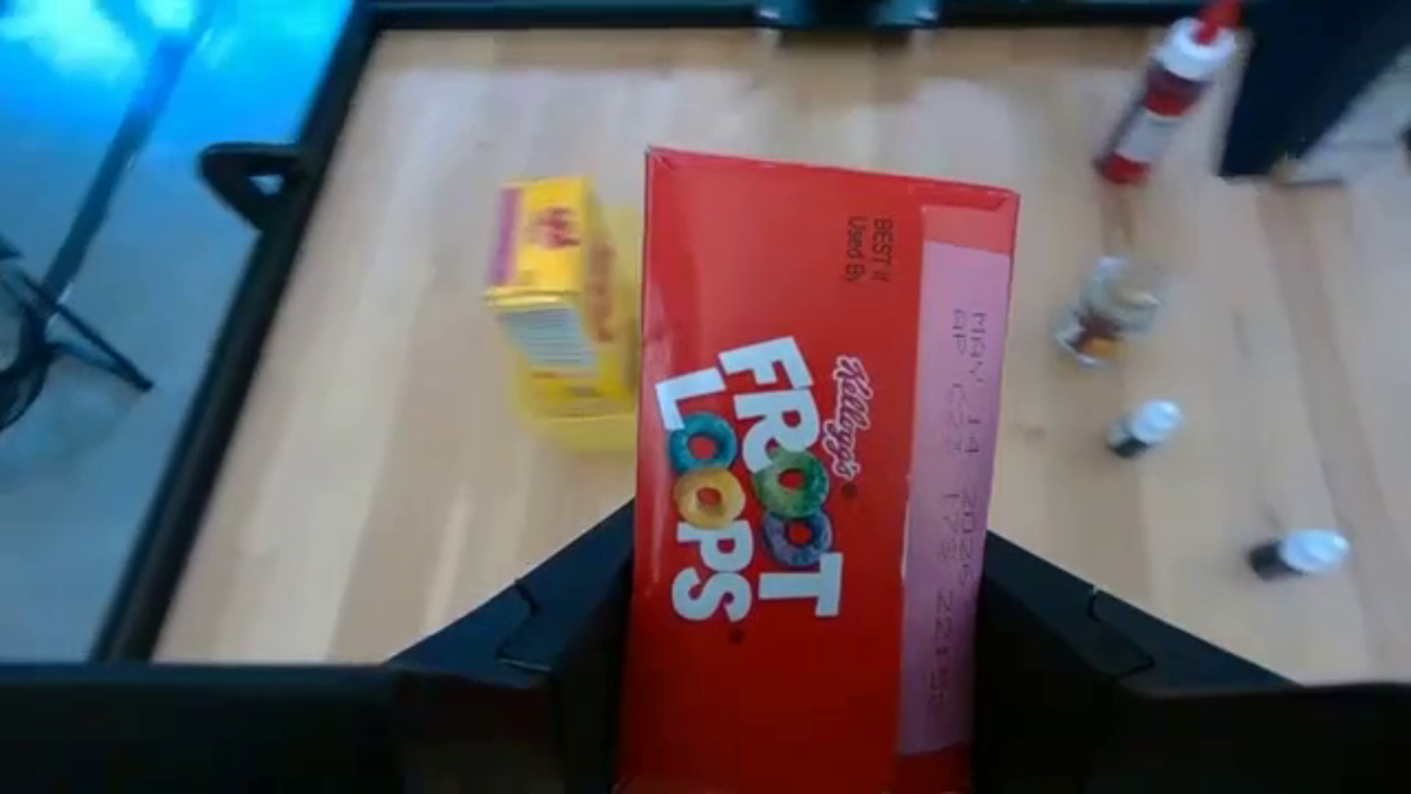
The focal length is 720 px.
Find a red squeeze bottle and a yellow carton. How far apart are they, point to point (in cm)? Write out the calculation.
Red squeeze bottle: pixel (1198, 47), depth ≈ 36.6 cm
Yellow carton: pixel (561, 298), depth ≈ 30.4 cm
Offset across the image ≈ 34.6 cm
Depth offset = 36.6 - 30.4 = 6.2 cm
Total distance = sqrt(offset across the image^2 + depth offset^2) = sqrt(34.6^2 + 6.2^2) = 35.2 cm
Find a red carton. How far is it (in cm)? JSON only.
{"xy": [790, 279], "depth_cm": 7.5}
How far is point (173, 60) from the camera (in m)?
1.860
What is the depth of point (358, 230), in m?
0.485
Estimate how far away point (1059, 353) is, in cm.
40.9
